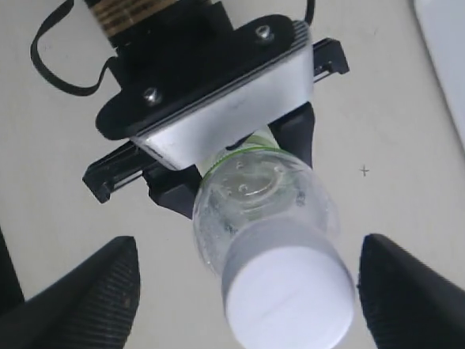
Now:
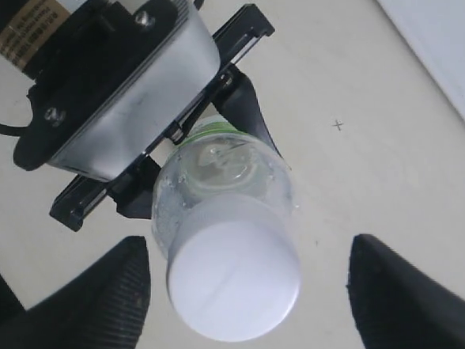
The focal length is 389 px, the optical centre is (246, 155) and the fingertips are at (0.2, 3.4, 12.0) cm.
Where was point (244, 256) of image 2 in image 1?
[304, 281]
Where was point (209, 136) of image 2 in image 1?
[267, 152]
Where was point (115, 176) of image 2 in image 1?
[183, 168]
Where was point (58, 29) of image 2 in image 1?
[160, 11]
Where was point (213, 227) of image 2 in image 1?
[278, 250]
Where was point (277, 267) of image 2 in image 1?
[335, 297]
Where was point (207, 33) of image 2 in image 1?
[313, 63]
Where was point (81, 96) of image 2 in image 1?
[182, 84]
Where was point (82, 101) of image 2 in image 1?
[182, 90]
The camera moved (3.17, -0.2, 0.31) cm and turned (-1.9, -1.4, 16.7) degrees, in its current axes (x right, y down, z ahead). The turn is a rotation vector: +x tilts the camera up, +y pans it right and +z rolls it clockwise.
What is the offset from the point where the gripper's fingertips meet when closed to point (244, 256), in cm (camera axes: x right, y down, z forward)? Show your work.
Match in image 1: (304, 281)
Lens distortion: small
With the camera's turn undone = (304, 281) rotated by (1.9, 1.4, -16.7) degrees = (345, 245)
Shift in x = 345 - 244 = 101 px
Pixels from centre = 345 - 246 = 99 px
Depth = (focal length × move right - pixels from centre × move ahead) / shift = (389 × 3.17 - 99 × 0.31) / 101 = (1233.13 - 30.69) / 101 = 1202.44 / 101 = 11.9 cm
Right of the camera = (x - centre x) × depth / focal length = (244 - 246) × 11.9 / 389 = -0.1 cm
Down from the camera = (y - centre y) × depth / focal length = (256 - 155) × 11.9 / 389 = 3.1 cm
From the fingertips = (right, down, depth) - fingertips = (-0.1, 3.1, 11.9) - (0.2, 3.4, 12.0) = (-0.3, -0.3, -0.1) cm
Between the fingers? yes
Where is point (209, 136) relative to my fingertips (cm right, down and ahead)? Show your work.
Match in image 1: (267, 152)
Lens distortion: small
With the camera's turn undone = (267, 152) rotated by (1.9, 1.4, -16.7) degrees = (273, 132)
Shift in x = 273 - 209 = 64 px
Pixels from centre = 273 - 246 = 27 px
Depth = (focal length × move right - pixels from centre × move ahead) / shift = (389 × 3.17 - 27 × 0.31) / 64 = (1233.13 - 8.37) / 64 = 1224.76 / 64 = 19.1 cm
Right of the camera = (x - centre x) × depth / focal length = (209 - 246) × 19.1 / 389 = -1.8 cm
Down from the camera = (y - centre y) × depth / focal length = (136 - 155) × 19.1 / 389 = -0.9 cm
From the fingertips = (right, down, depth) - fingertips = (-1.8, -0.9, 19.1) - (0.2, 3.4, 12.0) = (-2.0, -4.3, 7.1) cm
Between the fingers? no
